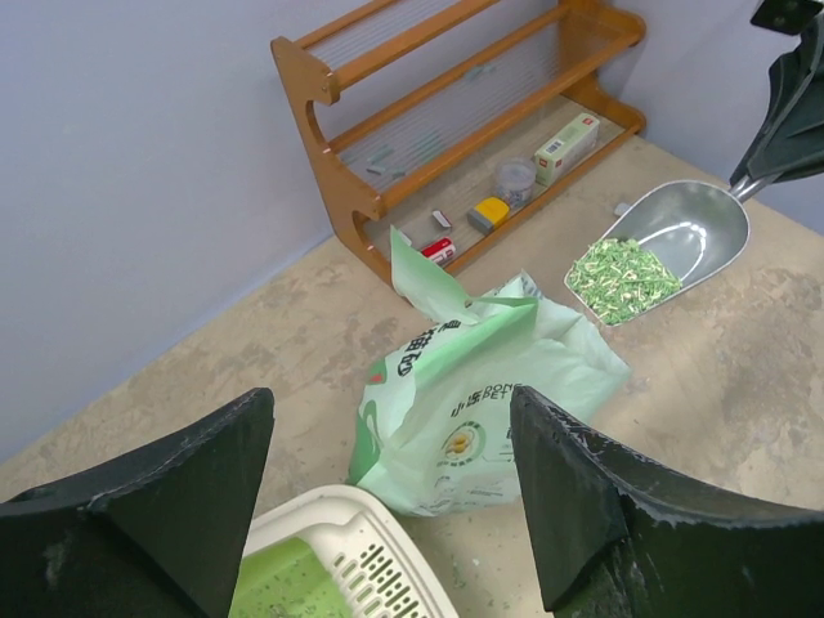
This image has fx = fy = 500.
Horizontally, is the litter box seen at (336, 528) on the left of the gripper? Yes.
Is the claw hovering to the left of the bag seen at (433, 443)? Yes.
